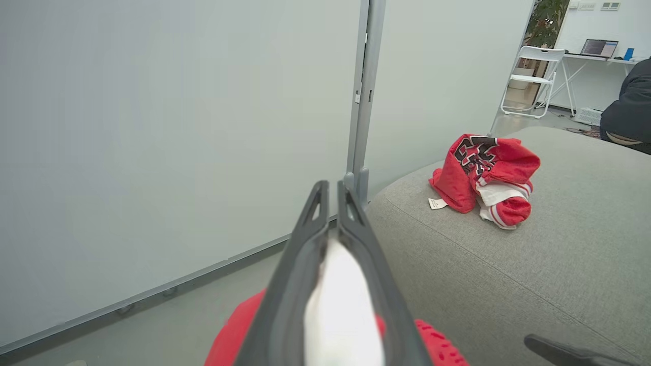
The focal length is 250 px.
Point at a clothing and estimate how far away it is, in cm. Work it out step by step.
Pixel: (491, 165)
Edge pixels: (445, 159), (531, 192)
Apparent span = sqrt((531 - 445)^2 + (192 - 159)^2) = 92 px
True span ≈ 16.1 cm
Depth = focal length * true span / apparent span = 250 * 16.1 / 92 = 43.8 cm
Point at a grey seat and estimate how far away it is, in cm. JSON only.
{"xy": [550, 280], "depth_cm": 33.7}
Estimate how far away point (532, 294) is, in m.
0.34
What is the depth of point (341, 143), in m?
0.75
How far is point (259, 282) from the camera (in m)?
0.70
